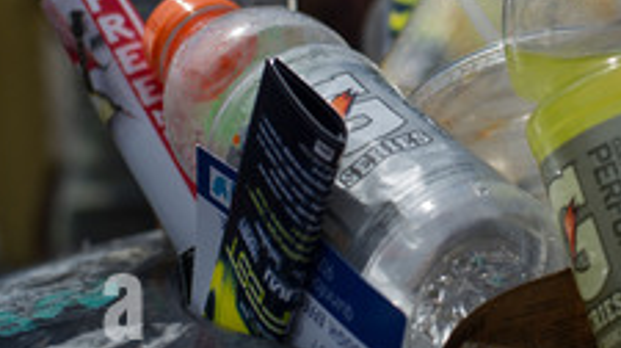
What's the z-distance of the clear plastic container at x=382, y=169 from the camera, in centimeters?
About 71.7 centimetres.
